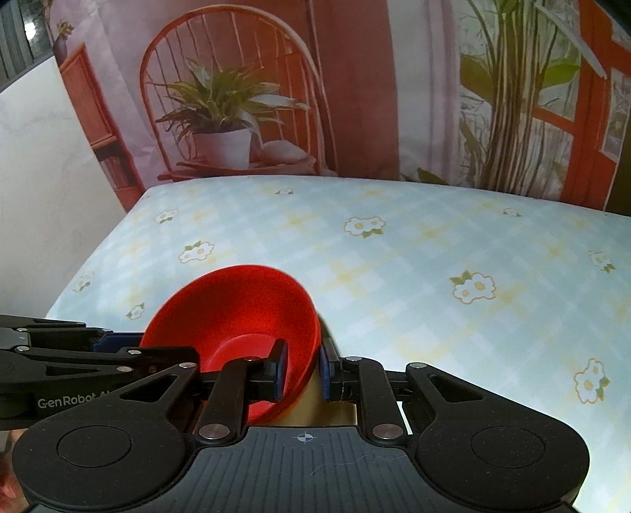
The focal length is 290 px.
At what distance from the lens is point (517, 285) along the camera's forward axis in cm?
23.2

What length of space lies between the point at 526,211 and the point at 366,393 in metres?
0.379

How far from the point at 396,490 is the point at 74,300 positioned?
0.467 meters

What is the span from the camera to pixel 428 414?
0.064 meters

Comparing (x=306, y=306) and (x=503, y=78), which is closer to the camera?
(x=306, y=306)

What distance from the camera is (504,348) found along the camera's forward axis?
0.196m

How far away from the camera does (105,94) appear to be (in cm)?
49.7

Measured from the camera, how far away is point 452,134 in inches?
14.44

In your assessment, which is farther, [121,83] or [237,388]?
[121,83]

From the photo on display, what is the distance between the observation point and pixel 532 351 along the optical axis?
0.187 meters

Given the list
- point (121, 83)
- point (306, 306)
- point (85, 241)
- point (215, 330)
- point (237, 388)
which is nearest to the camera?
point (237, 388)

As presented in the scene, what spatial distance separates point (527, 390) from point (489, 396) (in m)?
0.170

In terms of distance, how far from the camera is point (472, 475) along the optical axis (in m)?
0.040

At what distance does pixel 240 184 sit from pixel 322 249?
8.93 inches

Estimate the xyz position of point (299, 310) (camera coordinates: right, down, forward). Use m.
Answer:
(-0.004, 0.020, 0.168)

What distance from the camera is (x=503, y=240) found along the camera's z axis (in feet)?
0.905

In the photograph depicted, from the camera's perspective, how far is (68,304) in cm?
33.5

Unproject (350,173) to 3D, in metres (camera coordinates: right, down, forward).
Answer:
(0.079, -0.182, 0.496)

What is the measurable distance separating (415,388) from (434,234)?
25.9cm

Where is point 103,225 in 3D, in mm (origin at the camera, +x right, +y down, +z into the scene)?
(-716, -179, 855)

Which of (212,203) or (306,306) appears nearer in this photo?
(306,306)

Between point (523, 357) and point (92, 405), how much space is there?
10.58 inches

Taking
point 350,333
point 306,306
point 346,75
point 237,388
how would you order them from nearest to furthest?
point 237,388 < point 306,306 < point 350,333 < point 346,75
